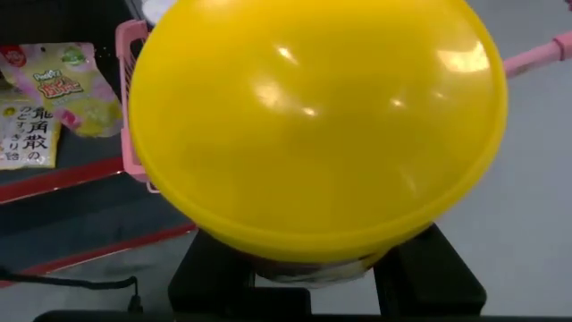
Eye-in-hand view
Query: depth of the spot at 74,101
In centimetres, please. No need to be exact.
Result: 57 centimetres
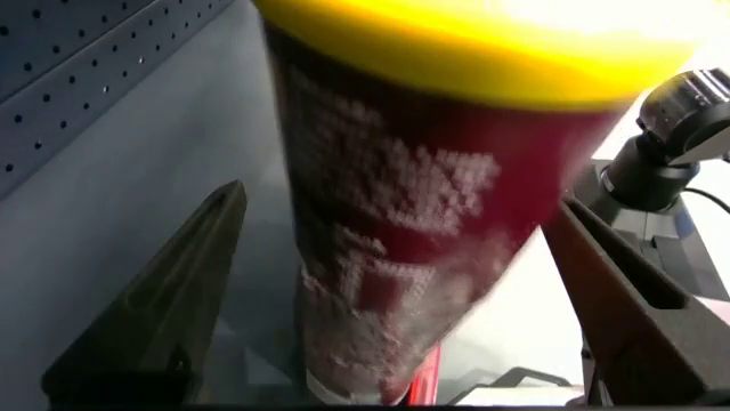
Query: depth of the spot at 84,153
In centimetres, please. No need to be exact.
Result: 29 centimetres
